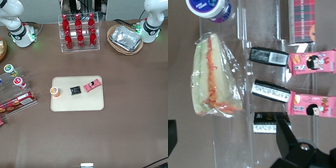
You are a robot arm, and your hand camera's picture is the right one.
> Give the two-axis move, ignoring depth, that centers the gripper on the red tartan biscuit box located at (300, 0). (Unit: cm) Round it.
13 centimeters right, 15 centimeters up
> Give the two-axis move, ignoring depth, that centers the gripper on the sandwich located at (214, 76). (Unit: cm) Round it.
3 centimeters left, 2 centimeters up
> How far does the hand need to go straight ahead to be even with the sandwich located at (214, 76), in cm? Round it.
10 centimeters
